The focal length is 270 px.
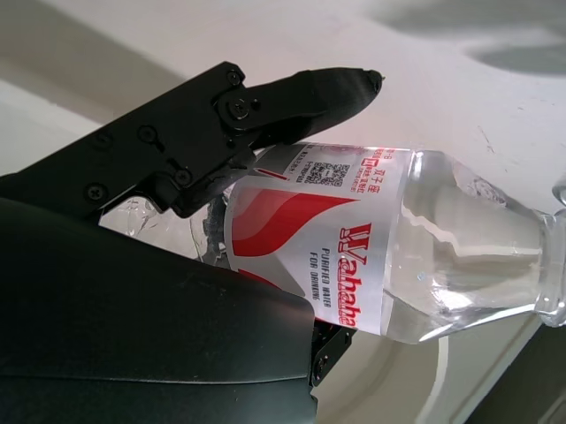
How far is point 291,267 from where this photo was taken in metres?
0.09

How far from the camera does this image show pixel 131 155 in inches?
2.66

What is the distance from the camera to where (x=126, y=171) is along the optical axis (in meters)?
0.07

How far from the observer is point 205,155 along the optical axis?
7.6 cm

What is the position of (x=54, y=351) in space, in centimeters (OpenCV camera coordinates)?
(-3.5, 2.3, 4.1)

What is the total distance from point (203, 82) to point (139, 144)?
2.7 centimetres

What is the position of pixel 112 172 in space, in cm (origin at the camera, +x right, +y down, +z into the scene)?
(-4.0, -0.9, 6.5)

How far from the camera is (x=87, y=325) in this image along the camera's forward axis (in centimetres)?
4.5

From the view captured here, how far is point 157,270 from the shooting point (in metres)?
0.05

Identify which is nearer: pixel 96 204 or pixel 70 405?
pixel 70 405

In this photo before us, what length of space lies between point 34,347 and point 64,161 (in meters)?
0.04

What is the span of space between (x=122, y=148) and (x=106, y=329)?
4.3 centimetres

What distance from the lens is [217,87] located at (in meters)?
0.08

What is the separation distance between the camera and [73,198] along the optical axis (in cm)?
6.1

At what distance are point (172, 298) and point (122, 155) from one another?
0.04 m

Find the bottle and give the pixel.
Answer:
[371,257]
